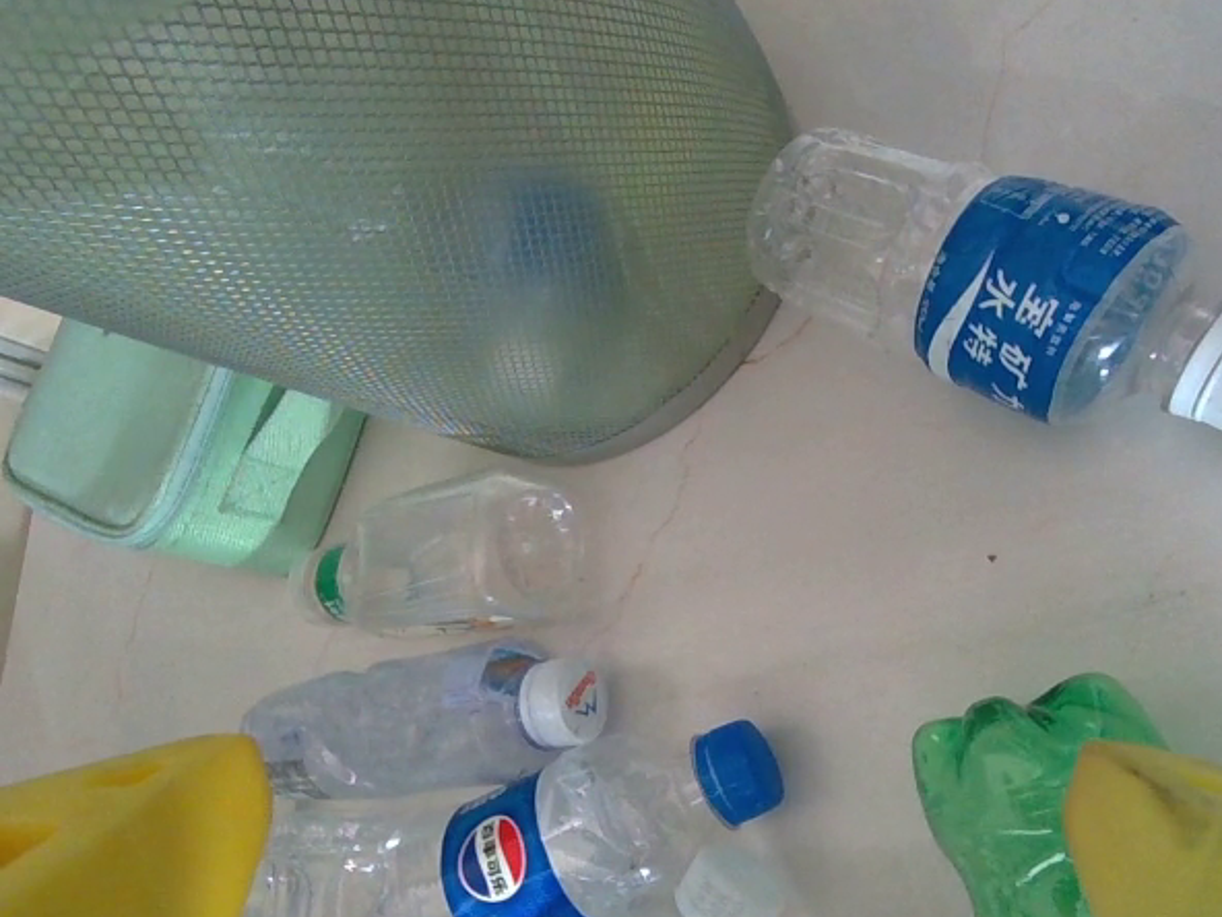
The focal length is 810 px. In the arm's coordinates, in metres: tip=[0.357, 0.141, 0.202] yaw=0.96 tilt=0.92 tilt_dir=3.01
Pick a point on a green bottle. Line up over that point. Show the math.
Green bottle: pixel (1014, 789)
Spot straight below the gripper: (950, 768)
Error right in the picture ≈ 0.015 m
Error up in the picture ≈ -0.004 m
Picture right, in the arm's axes = (cos(yaw), sin(yaw)) = (cos(0.96), sin(0.96)) = (0.574, 0.819)
Picture up, in the arm's axes = (-sin(yaw), cos(yaw)) = (-0.819, 0.574)
Move = error right * picture right + error up * picture up = 0.015 * (0.574, 0.819) + (-0.004) * (-0.819, 0.574) = (0.012, 0.010) m
Target = tip + move = (0.357, 0.141) + (0.012, 0.010) = (0.369, 0.151) m
Length of the move = sqrt(0.012^2 + 0.010^2) = 0.016 m
Already lined up (within 0.02 m)? 0.016 < 0.02, so yes
